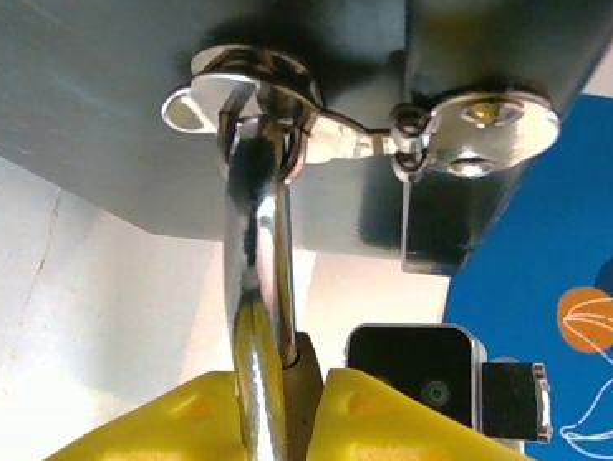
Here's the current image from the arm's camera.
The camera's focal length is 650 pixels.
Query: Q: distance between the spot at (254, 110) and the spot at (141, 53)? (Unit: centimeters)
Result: approximately 1.6 cm
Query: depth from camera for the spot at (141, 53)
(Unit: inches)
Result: approximately 3.0 in
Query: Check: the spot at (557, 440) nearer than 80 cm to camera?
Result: yes
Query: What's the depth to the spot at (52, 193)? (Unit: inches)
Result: approximately 6.4 in
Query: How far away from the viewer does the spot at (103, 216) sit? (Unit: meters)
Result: approximately 0.192 m
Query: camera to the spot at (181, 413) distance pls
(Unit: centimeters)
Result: approximately 8.0 cm
